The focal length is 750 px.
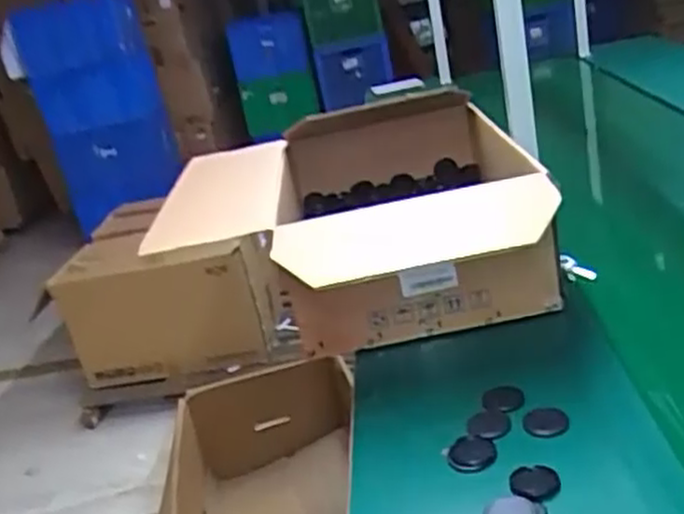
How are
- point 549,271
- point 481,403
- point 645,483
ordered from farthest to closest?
point 549,271 → point 481,403 → point 645,483

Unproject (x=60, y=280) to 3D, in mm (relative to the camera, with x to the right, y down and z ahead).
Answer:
(-989, 84, 2664)

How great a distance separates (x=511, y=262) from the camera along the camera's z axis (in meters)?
1.04

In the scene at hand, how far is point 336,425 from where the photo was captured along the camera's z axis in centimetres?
189.2

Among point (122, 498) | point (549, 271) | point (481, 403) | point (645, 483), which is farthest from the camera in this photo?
point (122, 498)

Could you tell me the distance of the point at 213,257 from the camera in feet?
7.94

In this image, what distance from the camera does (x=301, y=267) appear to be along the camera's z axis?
112.2 centimetres

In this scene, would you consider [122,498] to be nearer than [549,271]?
No

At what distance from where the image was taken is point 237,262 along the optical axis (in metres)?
2.40

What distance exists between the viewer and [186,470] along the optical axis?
184.1 cm

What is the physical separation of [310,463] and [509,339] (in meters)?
0.97

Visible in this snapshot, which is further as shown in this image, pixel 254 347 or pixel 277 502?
pixel 254 347

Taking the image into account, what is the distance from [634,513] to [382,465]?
278 millimetres

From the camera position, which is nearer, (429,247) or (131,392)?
(429,247)

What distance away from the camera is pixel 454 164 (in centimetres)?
159.1

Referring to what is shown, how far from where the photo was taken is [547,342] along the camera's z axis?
1064mm

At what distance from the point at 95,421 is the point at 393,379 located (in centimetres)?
182.3

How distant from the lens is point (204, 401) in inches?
76.09

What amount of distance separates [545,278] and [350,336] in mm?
295

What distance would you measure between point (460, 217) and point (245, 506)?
3.897ft

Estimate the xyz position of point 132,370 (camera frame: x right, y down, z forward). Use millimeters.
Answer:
(-716, 389, 2594)

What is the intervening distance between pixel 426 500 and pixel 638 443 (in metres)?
0.23

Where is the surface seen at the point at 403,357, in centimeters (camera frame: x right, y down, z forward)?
(8.8, 14.4, 107.7)
